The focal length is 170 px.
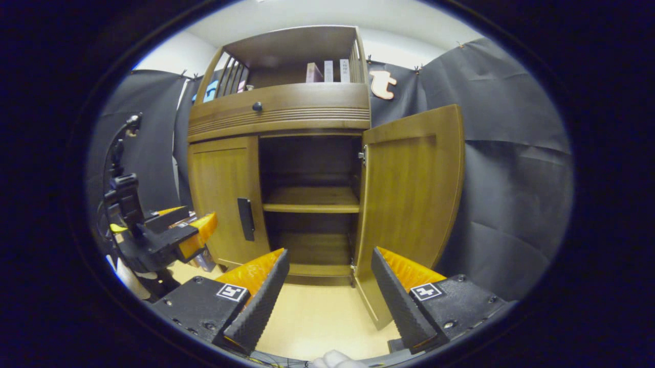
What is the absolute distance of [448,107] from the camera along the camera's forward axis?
0.356ft

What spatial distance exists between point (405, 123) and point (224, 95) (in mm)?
724

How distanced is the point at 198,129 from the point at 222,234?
403 millimetres

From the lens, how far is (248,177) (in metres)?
0.407

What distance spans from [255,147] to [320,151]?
15.64 inches

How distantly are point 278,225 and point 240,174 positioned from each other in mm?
488

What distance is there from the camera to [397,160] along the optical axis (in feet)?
0.767

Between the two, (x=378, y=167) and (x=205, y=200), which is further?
(x=205, y=200)

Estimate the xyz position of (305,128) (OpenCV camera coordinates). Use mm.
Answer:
(-58, -167, 371)

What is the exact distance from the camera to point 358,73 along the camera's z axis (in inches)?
15.21

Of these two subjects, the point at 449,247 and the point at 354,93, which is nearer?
the point at 354,93

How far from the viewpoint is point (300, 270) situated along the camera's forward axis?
1.682 feet

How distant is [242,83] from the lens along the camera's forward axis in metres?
0.619

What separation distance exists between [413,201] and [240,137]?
435 mm

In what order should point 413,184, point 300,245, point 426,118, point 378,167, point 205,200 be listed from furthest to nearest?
point 300,245 → point 205,200 → point 378,167 → point 413,184 → point 426,118

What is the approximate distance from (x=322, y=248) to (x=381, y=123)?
0.861 m

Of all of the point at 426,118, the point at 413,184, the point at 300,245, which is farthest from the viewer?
the point at 300,245

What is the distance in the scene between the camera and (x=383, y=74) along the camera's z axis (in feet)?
2.673

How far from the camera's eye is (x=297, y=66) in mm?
644

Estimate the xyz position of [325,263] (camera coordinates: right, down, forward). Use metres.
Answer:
(-0.015, 0.329, 0.566)

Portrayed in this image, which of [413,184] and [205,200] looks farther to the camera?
[205,200]

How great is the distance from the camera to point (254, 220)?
437 mm

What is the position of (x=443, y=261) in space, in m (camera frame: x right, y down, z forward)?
(0.700, 0.508, 0.714)
